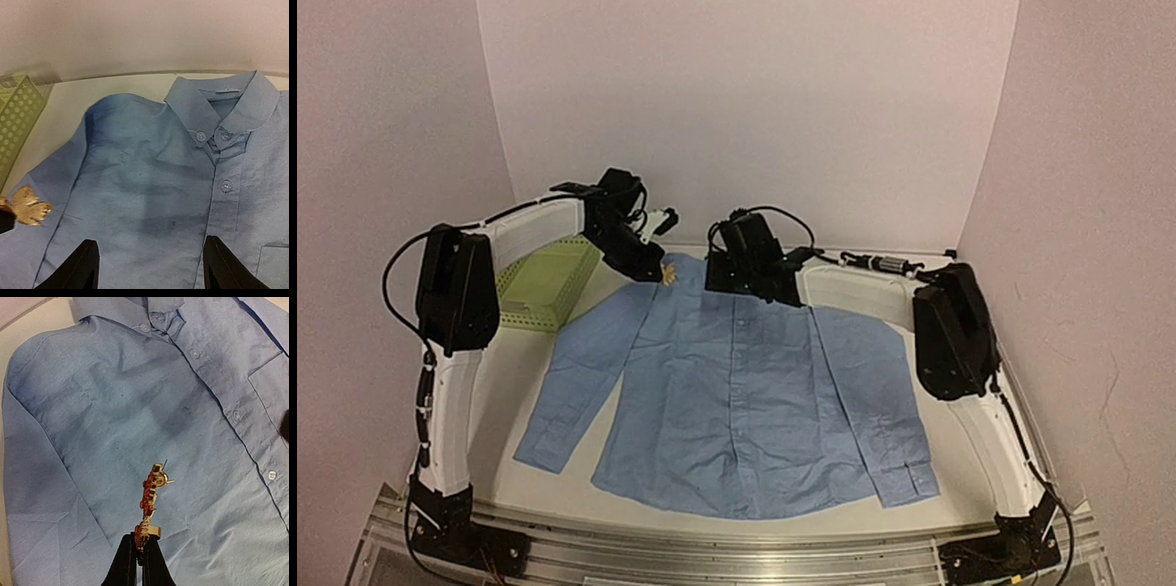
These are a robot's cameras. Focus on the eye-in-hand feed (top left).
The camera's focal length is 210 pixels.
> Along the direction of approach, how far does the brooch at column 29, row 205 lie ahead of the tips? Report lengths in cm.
4.0 cm in the pointing direction.
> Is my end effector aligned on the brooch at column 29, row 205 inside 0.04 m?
No
